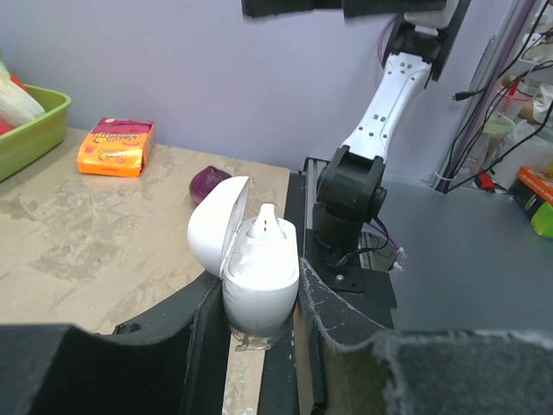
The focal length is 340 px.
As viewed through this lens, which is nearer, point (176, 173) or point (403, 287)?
point (403, 287)

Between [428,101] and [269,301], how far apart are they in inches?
27.12

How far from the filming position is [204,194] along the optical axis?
1.742ft

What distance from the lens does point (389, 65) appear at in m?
0.445

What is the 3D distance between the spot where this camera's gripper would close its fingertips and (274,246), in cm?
3.0

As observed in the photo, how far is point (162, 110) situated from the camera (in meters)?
0.721

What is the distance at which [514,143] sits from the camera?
29.32 inches

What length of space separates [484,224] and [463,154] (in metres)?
0.153

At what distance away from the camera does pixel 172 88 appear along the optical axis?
2.279ft

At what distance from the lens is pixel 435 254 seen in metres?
0.547

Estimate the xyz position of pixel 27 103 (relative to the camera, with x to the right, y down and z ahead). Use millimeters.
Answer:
(-424, -178, 554)

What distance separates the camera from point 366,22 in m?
0.612

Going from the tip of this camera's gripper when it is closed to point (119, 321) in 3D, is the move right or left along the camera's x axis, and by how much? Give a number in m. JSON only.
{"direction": "left", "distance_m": 0.168}

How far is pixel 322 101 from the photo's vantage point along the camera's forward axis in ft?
2.275

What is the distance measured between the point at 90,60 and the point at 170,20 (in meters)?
0.192

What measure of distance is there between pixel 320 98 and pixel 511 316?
50.0 cm

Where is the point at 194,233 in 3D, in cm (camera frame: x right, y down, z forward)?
(-2.7, 0.7, 10.6)

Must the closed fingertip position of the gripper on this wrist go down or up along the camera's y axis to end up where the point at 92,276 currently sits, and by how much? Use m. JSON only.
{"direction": "down", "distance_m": 0.056}

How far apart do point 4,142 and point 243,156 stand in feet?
1.390

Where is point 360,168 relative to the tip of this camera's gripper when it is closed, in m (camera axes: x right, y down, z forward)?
(0.111, -0.079, 0.290)

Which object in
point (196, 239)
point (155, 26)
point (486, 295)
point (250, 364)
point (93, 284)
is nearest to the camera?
point (196, 239)

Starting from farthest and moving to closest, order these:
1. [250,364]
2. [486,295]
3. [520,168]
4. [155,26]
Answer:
[520,168]
[155,26]
[486,295]
[250,364]

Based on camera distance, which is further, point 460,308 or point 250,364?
point 460,308

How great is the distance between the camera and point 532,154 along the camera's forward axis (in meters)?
0.745

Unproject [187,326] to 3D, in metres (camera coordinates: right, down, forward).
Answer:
(-0.021, 0.026, 0.075)

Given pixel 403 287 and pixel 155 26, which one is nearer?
pixel 403 287

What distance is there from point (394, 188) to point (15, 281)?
65.3 centimetres
